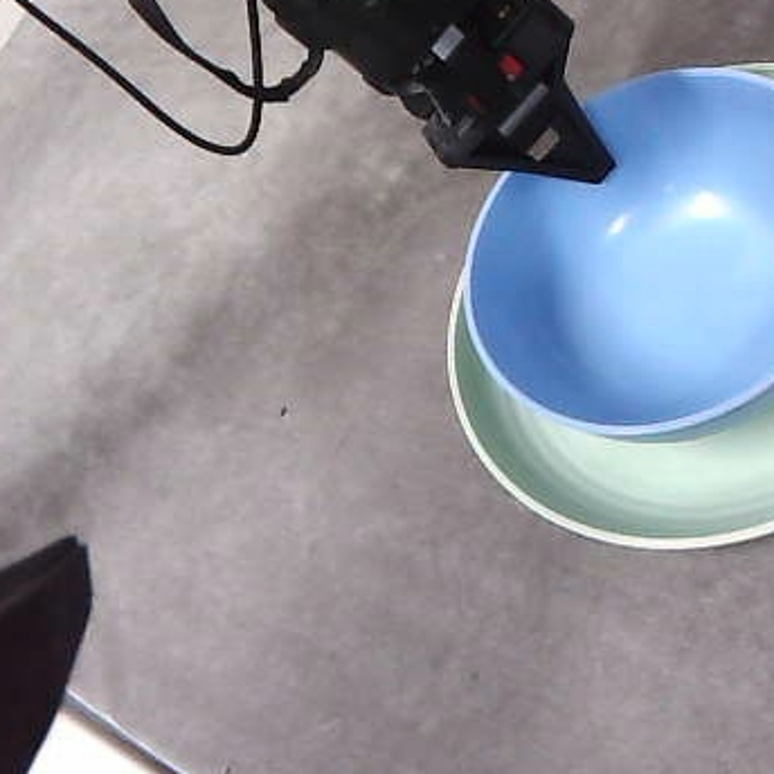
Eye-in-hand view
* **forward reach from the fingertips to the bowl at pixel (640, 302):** 26.5 centimetres.
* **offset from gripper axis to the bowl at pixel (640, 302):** Right: 6.9 centimetres, then down: 6.3 centimetres.
